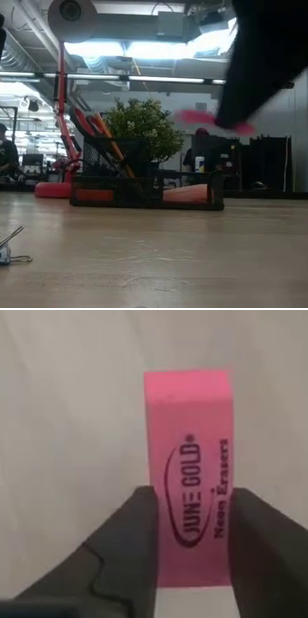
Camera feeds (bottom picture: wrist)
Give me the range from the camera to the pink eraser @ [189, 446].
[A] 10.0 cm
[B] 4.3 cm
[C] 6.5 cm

A

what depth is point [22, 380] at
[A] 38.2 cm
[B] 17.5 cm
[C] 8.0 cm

B

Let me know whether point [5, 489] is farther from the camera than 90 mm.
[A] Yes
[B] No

A

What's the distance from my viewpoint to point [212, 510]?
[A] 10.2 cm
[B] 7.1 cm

A

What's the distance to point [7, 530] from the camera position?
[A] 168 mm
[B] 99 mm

A

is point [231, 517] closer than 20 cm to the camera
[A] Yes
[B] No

A

